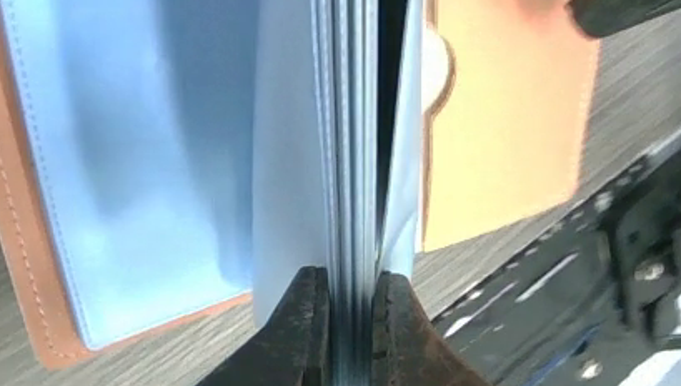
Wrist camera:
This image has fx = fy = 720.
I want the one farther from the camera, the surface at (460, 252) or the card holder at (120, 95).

surface at (460, 252)

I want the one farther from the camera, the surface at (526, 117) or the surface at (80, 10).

surface at (526, 117)

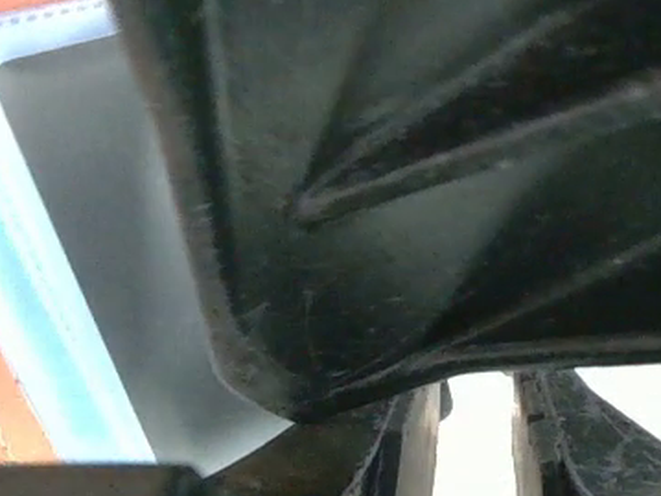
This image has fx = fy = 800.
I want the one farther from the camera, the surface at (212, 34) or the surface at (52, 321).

surface at (52, 321)

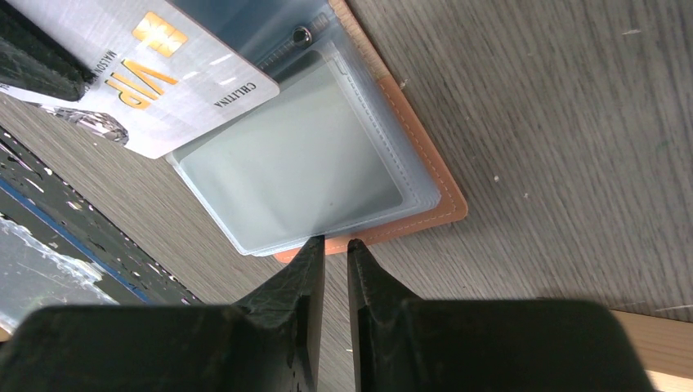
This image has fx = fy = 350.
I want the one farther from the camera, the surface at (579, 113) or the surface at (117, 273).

surface at (117, 273)

